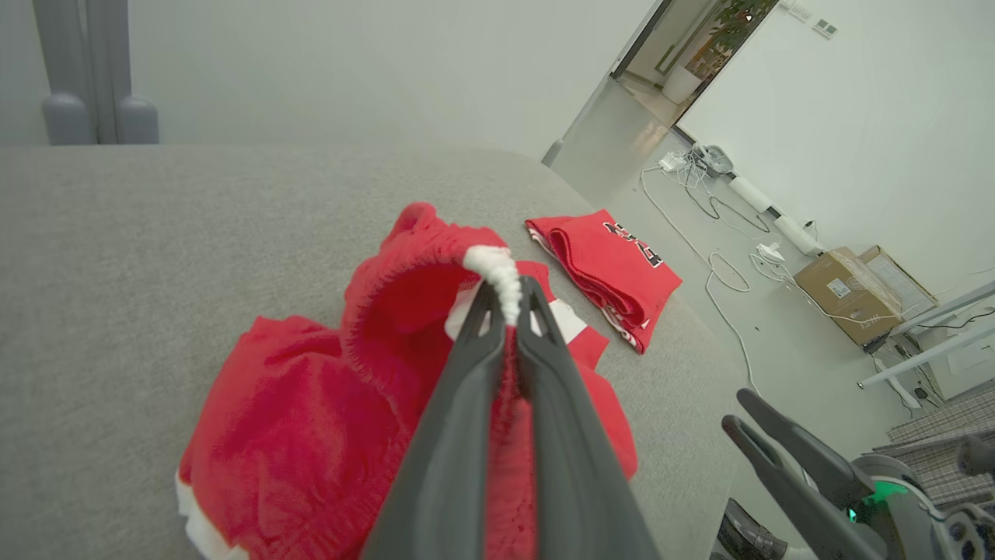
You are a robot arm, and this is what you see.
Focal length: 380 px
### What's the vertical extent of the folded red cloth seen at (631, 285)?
~34 mm

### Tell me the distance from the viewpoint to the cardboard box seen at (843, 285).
~2075 mm

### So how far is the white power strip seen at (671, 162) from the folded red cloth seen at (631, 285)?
~2453 mm

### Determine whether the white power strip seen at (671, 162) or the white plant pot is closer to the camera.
the white power strip

